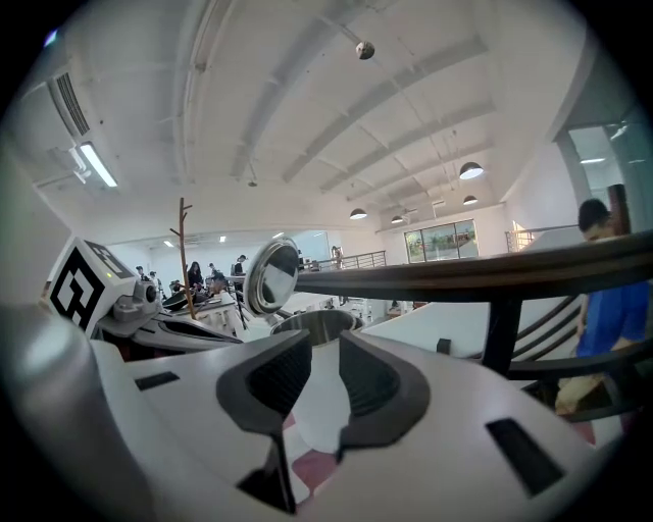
Which of point 319,390 and point 316,167 is at the front, depth-wise?

Closer: point 319,390

Can you tell if point 229,164 is closer to the camera than point 271,266?

No.

How much greater is the camera distance to point 302,172 than to point 189,192? A rough figure will do.

Roughly 1.3m.

What distance is point 198,209 from the camera at? A rough figure will do.

Depth: 3.1m.

Work out how far point 302,172 is from point 198,209. A rough figure will do.

Best guess: 3.0m.

What is the true 3D distance from point 316,167 to point 271,266? A rough figure will do.

About 4.7m.

